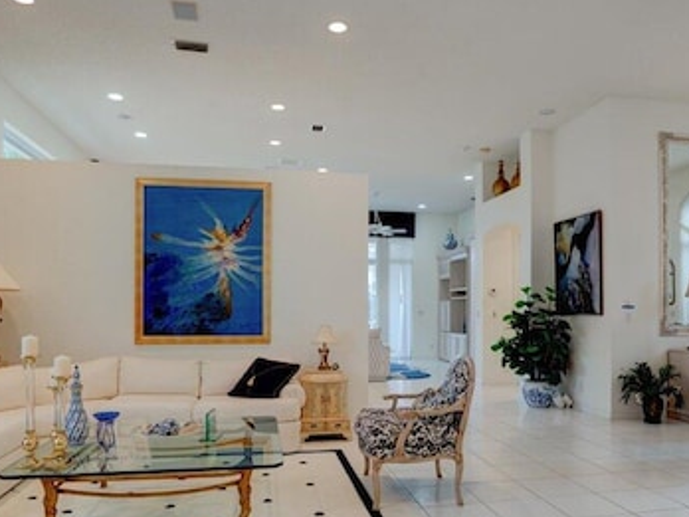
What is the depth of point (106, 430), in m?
3.459
